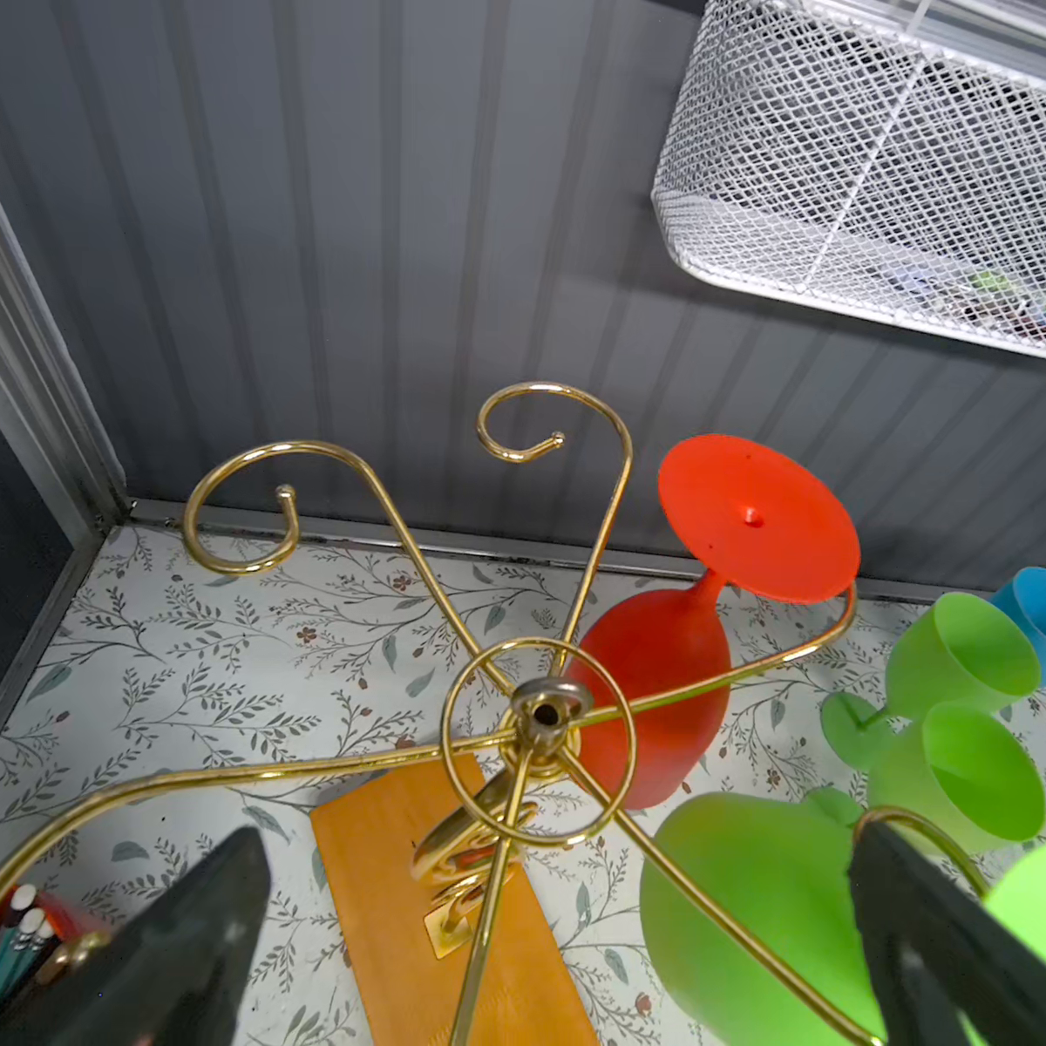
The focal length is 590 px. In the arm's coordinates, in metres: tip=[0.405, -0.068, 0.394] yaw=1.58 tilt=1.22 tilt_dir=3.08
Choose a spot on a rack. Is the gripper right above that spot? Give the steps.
Rack: at (1024, 158)
Where the gripper would land: (434, 1045)
Offset right in the image ≈ 0.260 m
Offset up in the image ≈ 0.335 m
Image right, in the arm's axes = (cos(yaw), sin(yaw)) = (cos(1.58), sin(1.58)) = (-0.009, 1.000)
Image up, in the arm's axes = (-sin(yaw), cos(yaw)) = (-1.000, -0.009)
Move = offset right · image right + offset up · image up = 0.260 · (-0.009, 1.000) + 0.335 · (-1.000, -0.009) = (-0.337, 0.257) m
New position = tip + move = (0.405, -0.068) + (-0.337, 0.257) = (0.068, 0.189) m
Distance to move = √((-0.337)² + 0.257²) = 0.424 m
Lined up (within 0.02 m)? 0.424 ≥ 0.02, so no
